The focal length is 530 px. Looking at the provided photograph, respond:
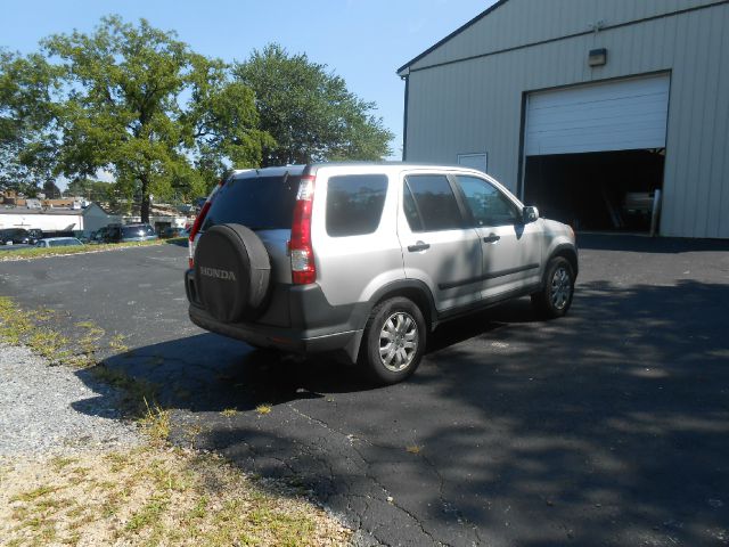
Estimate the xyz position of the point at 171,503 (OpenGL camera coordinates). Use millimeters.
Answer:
(-1036, -1231, -2842)

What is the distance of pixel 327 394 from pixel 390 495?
5.17 feet

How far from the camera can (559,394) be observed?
13.4 feet

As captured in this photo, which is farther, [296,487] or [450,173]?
[450,173]

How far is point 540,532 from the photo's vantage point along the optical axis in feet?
8.14

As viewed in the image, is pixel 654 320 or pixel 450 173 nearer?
pixel 450 173

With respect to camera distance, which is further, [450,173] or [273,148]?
[273,148]

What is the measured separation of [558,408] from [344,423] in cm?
155

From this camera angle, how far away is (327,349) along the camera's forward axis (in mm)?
3957

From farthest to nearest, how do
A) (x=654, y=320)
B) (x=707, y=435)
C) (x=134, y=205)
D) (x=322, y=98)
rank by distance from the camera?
(x=134, y=205) → (x=322, y=98) → (x=654, y=320) → (x=707, y=435)

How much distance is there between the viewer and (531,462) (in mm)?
3105

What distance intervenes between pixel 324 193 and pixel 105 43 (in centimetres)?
3928

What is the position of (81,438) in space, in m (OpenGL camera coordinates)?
(-1.97, -1.15, -3.69)

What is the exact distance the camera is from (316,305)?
3863 millimetres

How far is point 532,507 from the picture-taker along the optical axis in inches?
105

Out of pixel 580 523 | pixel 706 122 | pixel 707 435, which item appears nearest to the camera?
pixel 580 523

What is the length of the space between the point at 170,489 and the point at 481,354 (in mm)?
3161

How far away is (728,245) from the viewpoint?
1248 cm

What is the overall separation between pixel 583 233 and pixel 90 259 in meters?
15.1

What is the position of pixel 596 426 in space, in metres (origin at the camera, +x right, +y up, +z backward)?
(1.54, -1.02, -3.51)

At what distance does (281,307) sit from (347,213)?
0.90m

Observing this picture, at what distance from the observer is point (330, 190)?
408 cm

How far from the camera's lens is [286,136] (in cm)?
4159
